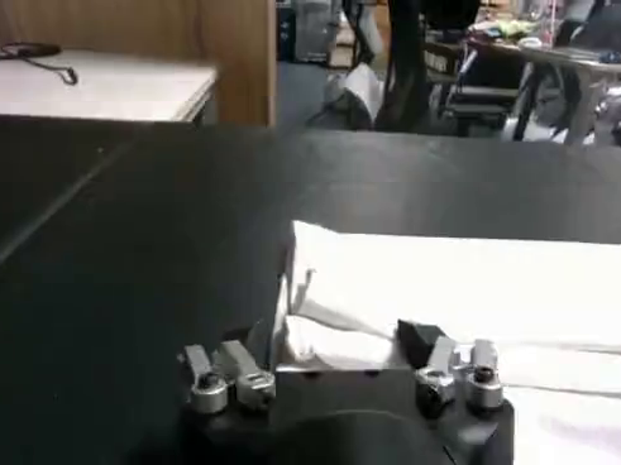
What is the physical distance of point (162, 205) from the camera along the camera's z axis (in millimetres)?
360

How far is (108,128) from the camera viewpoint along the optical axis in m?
0.520

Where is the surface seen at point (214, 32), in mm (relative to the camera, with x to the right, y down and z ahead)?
(-264, -551, 1147)

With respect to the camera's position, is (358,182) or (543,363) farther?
(358,182)

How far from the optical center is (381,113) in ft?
6.188

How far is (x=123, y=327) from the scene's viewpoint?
234 millimetres

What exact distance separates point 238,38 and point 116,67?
293 millimetres

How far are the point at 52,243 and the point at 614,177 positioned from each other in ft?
1.864

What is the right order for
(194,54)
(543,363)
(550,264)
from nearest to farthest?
(543,363) < (550,264) < (194,54)

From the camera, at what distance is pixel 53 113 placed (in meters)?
0.598

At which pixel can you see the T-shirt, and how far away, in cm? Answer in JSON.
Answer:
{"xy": [481, 297], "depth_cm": 26.5}

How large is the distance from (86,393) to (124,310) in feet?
0.192

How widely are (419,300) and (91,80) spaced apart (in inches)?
31.50

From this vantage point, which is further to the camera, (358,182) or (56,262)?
(358,182)

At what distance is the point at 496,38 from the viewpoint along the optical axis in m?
2.025

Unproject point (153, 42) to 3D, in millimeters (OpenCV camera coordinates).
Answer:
(-466, -566, 1241)

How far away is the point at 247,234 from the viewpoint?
1.076 ft

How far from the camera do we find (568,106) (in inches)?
112.85
